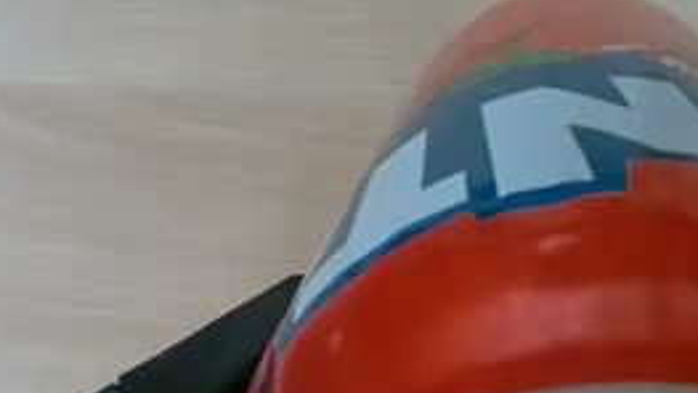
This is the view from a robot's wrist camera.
The actual distance between the point at (617,80) and the point at (54,203) is close to 16 centimeters.
Measured point to point, the point at (497,142) and the point at (126,75) are 15 centimeters apart.
As the crow flies, the point at (285,99) to the point at (261,370) is 13 centimeters.
The range from the camera to the point at (261,370) is 7 centimeters.
